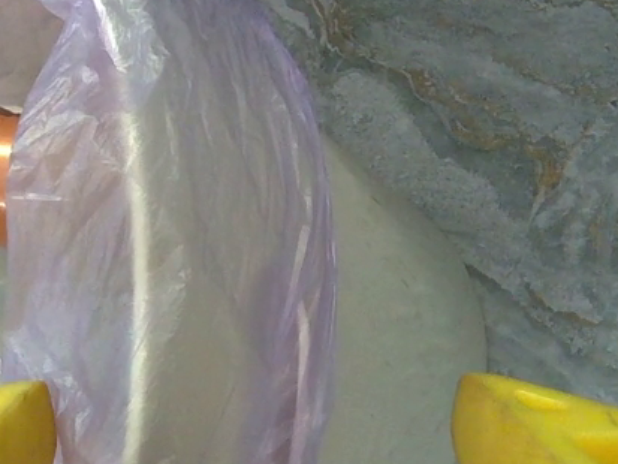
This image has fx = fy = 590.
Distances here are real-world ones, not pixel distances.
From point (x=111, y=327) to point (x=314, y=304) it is 5.7cm.
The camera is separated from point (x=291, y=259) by 12.6cm.
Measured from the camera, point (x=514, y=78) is 36.7cm away.
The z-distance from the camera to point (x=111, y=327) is 8.5cm.
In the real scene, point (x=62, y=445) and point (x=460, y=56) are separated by 35.9cm, point to point.
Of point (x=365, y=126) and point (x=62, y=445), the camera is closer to point (x=62, y=445).
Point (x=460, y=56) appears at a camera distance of 38.5cm.
